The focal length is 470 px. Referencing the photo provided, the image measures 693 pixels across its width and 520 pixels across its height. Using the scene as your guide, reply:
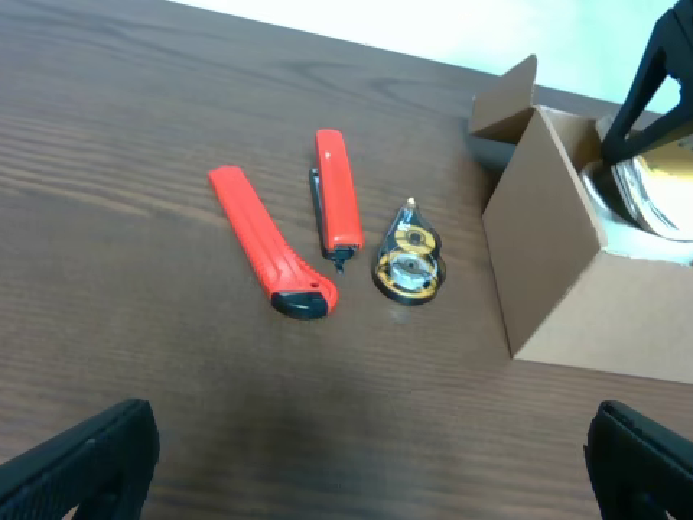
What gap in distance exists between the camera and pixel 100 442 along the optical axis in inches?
3.10

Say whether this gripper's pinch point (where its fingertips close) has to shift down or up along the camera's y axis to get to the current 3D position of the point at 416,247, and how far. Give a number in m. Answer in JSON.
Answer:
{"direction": "up", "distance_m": 0.042}

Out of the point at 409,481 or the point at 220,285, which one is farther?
the point at 220,285

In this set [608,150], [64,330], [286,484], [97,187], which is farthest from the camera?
[97,187]

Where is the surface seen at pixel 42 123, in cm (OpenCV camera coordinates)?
(-22.2, -10.0, 35.1)

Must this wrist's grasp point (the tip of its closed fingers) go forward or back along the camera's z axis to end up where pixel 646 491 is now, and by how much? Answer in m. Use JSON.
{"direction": "back", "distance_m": 0.020}

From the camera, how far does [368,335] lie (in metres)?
0.28

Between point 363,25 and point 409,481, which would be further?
point 363,25

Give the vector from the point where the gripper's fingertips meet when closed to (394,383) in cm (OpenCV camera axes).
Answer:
(2.3, 3.4, 16.1)

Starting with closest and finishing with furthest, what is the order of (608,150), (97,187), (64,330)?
(64,330) → (608,150) → (97,187)

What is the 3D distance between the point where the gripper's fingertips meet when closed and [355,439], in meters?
0.15

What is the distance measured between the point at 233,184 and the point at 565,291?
22.1cm

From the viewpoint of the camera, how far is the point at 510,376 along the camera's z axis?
10.78 inches

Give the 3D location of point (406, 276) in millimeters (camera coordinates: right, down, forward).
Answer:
(38, 11, 298)

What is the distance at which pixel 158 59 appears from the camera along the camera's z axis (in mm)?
445

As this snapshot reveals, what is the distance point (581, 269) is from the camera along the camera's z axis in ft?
0.74

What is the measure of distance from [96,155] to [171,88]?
0.361 feet

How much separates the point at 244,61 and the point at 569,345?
1.310 feet

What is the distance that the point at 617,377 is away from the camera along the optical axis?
286 millimetres

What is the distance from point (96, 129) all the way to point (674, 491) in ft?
1.30

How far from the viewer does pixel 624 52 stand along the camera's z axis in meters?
0.56

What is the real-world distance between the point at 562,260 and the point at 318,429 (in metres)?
0.15

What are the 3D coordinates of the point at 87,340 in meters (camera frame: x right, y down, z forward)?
(-0.131, 0.041, 0.242)

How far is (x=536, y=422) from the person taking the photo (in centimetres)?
25.6

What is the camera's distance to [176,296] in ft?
0.88

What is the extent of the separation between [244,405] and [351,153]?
239 millimetres
